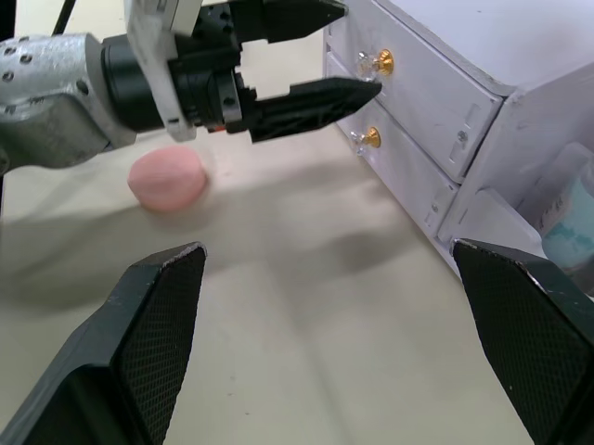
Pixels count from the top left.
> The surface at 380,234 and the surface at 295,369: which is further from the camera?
The surface at 380,234
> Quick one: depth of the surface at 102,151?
0.200 m
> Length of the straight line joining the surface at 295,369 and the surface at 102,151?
0.158 m
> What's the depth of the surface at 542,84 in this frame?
0.136 m
